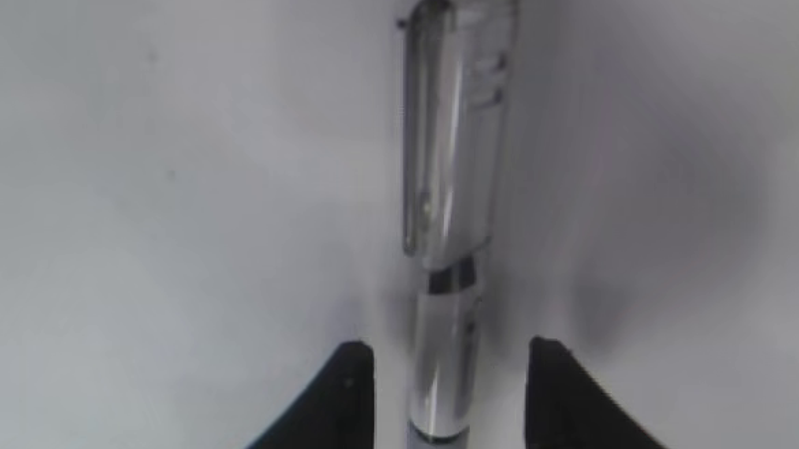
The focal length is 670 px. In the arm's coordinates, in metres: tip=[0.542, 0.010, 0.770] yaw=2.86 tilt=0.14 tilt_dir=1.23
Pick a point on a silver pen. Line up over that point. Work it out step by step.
Silver pen: at (462, 23)
Going straight down, the gripper lands at: (449, 391)
Offset right in the picture ≈ 0.001 m
Offset up in the picture ≈ 0.065 m
Picture right, in the arm's axes = (cos(yaw), sin(yaw)) = (cos(2.86), sin(2.86)) = (-0.961, 0.278)
Picture up, in the arm's axes = (-sin(yaw), cos(yaw)) = (-0.278, -0.961)
Move = offset right × picture right + offset up × picture up = 0.001 × (-0.961, 0.278) + 0.065 × (-0.278, -0.961) = (-0.019, -0.062) m
Goal = tip + move = (0.542, 0.010) + (-0.019, -0.062) = (0.523, -0.052) m
Length of the move = √((-0.019)² + (-0.062)²) = 0.065 m
Lined up before moving (within 0.02 m)? 0.065 ≥ 0.02, so no
